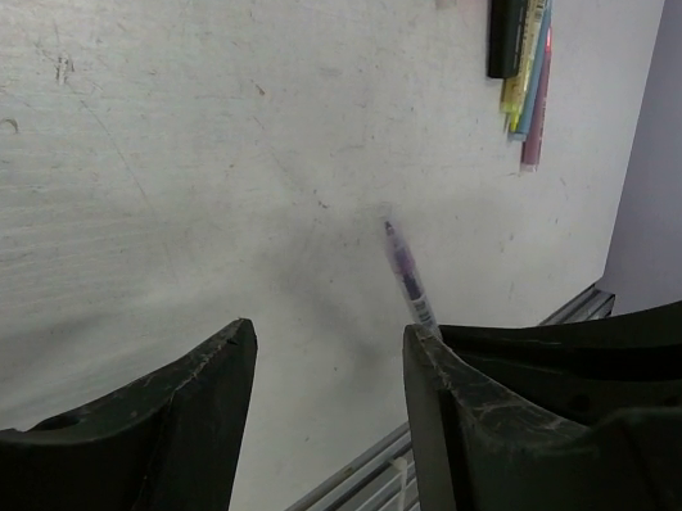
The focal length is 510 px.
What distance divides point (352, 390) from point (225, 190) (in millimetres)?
142

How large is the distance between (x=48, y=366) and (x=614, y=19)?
1.681 ft

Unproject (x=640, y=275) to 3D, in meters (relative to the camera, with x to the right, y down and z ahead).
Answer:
(0.415, 0.028, 0.689)

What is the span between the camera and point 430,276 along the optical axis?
30.8 centimetres

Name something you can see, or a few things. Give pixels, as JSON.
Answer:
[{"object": "pen", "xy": [409, 277]}]

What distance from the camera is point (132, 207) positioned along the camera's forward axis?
155 millimetres

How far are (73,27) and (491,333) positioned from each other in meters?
0.200

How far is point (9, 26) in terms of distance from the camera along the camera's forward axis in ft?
0.402

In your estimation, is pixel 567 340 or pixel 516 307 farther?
pixel 516 307

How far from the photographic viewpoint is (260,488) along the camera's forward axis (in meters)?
0.231

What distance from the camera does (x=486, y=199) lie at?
13.46 inches

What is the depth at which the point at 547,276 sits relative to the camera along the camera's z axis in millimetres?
485

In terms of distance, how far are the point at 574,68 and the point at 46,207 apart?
40.5cm

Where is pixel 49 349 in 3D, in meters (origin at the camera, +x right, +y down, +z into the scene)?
(-0.085, 0.028, 0.145)

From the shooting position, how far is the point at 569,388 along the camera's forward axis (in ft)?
0.666

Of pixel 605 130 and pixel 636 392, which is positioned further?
pixel 605 130

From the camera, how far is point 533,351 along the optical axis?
0.223 metres
